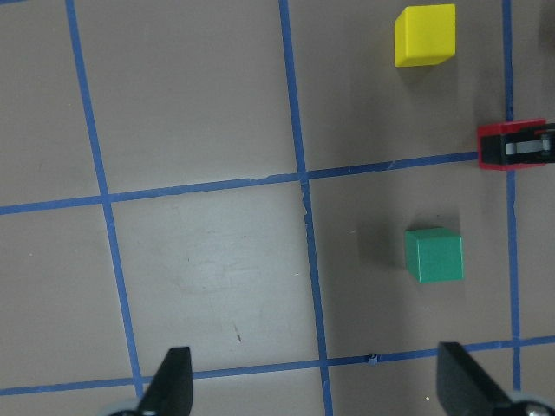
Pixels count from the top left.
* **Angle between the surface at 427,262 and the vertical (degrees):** 87
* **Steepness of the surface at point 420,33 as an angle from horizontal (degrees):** 1
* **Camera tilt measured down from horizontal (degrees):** 81
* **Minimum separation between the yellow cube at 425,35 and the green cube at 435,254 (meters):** 0.181
